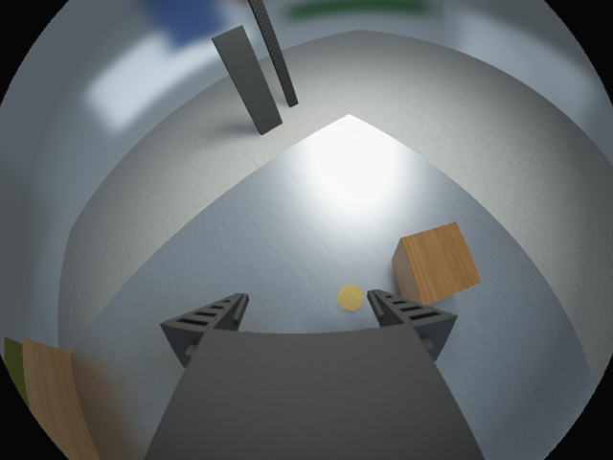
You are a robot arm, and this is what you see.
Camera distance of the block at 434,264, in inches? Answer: 5.1 in
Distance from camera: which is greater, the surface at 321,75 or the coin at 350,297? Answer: the surface at 321,75
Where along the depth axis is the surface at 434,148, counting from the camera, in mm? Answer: 1089 mm
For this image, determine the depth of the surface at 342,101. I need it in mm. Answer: 1549 mm
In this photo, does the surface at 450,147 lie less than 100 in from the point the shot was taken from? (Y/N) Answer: Y
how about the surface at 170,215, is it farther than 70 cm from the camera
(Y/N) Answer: Y
